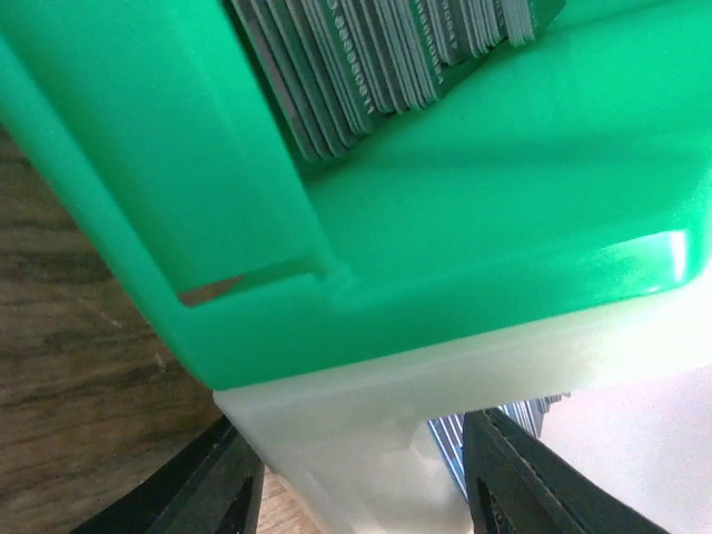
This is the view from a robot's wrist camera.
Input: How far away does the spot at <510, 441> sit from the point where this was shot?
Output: It's 2.8in away.
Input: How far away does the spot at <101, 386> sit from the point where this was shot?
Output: It's 3.2in away.
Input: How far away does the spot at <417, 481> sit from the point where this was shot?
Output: It's 2.9in away.
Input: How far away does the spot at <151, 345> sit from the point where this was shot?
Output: It's 3.4in away.
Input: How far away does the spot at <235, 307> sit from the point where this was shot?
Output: It's 2.2in away.
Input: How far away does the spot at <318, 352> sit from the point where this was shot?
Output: It's 2.3in away.
